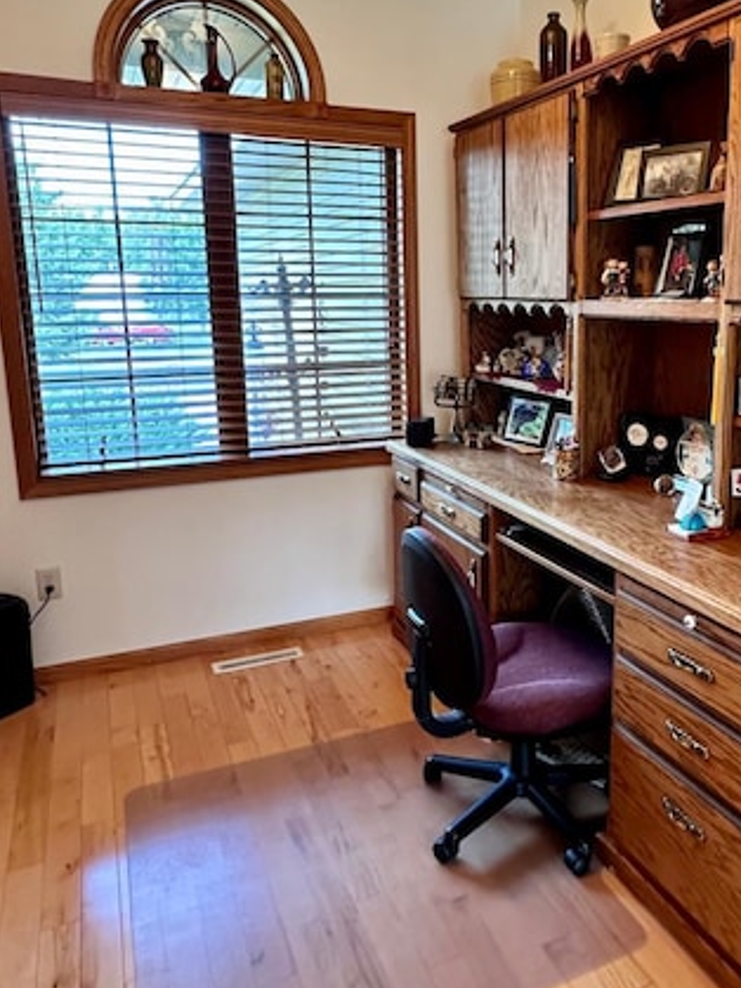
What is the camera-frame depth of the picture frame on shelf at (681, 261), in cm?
231.6
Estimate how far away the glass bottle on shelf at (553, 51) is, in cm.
281.6
